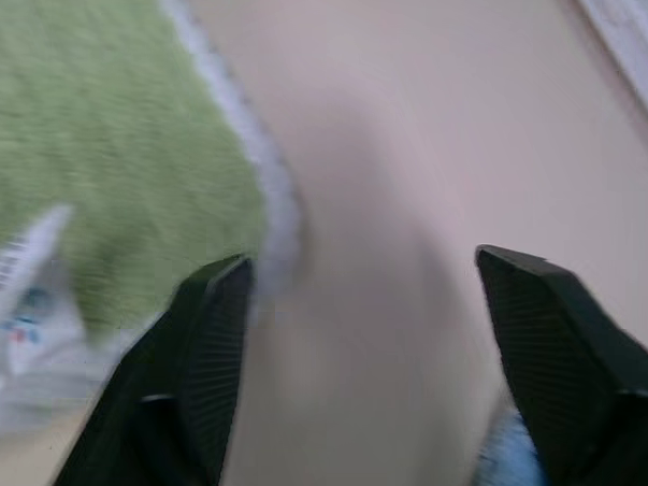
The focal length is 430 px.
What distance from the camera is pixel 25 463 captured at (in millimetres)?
84

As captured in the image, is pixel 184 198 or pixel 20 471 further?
pixel 184 198

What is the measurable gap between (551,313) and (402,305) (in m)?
0.067

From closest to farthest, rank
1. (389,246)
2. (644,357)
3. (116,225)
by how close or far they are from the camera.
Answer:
(644,357) < (116,225) < (389,246)

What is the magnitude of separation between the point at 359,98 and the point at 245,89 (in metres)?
0.046

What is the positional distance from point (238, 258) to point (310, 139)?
65 mm

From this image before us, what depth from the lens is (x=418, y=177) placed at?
16.1 cm

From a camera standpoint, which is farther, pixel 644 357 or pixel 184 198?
pixel 184 198

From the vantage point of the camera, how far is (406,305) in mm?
136

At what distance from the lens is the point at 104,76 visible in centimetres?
12.1

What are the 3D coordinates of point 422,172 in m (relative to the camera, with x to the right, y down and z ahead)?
(0.038, -0.027, 0.163)

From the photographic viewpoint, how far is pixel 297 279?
12.2 cm

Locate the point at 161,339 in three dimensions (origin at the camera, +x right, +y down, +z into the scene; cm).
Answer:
(-2.5, 1.5, 6.5)

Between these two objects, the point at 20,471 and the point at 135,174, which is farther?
the point at 135,174

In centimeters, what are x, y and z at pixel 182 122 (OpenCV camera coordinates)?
(-4.2, -3.6, 12.5)

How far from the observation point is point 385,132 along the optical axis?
162 millimetres

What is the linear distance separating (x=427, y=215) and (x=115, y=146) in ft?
0.342

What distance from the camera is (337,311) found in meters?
0.124

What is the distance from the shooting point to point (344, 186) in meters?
0.143

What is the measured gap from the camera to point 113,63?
123mm

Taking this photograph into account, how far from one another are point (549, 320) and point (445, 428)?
0.226 feet

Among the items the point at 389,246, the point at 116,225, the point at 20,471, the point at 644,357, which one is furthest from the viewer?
the point at 389,246

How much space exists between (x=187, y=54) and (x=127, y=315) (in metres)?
0.085
